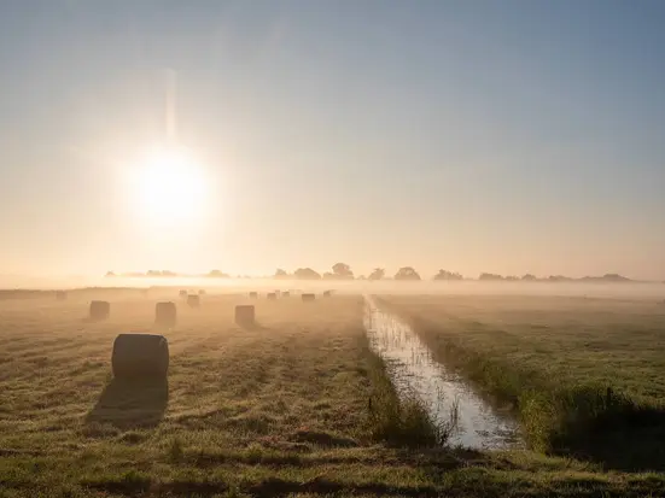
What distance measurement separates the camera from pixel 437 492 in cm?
1193

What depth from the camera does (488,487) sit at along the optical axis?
12.2 meters

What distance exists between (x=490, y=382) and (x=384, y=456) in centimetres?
1256

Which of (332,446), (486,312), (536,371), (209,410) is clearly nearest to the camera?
(332,446)

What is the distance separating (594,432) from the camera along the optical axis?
55.7ft

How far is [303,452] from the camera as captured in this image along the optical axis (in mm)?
14508

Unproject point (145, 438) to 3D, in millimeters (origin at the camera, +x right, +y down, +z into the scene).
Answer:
(-5387, 5466, 15274)

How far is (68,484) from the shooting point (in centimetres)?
1153

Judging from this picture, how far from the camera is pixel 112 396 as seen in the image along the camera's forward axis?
20.5 m

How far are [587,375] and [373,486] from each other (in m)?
16.7

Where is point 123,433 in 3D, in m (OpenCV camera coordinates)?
(-6.14, 5.44, 15.60)

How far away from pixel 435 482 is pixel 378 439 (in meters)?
3.85

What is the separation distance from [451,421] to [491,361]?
11.0 meters

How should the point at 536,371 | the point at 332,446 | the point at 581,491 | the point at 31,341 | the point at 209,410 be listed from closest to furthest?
the point at 581,491, the point at 332,446, the point at 209,410, the point at 536,371, the point at 31,341

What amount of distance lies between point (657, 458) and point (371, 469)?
7.89 m

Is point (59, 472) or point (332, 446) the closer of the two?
point (59, 472)

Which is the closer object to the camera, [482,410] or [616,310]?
[482,410]

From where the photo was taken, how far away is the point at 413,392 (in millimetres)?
24312

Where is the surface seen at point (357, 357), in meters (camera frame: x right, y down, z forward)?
(1.55, 6.67, 32.71)

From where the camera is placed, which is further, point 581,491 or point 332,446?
point 332,446

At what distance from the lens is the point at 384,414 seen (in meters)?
16.9

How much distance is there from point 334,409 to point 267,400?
2.66 metres

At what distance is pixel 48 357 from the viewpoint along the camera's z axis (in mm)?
28040
